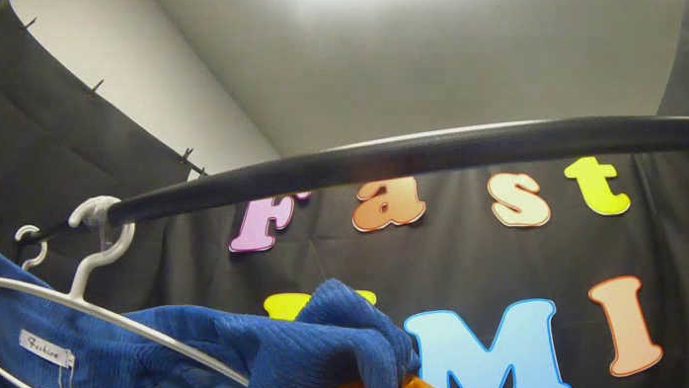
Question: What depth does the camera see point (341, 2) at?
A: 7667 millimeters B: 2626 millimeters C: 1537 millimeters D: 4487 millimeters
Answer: C

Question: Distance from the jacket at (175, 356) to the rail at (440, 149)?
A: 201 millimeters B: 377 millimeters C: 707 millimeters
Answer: A

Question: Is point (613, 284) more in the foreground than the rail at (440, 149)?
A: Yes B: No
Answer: B

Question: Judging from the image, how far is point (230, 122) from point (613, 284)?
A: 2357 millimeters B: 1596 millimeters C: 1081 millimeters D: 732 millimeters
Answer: A

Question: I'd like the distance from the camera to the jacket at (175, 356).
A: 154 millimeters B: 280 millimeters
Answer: A

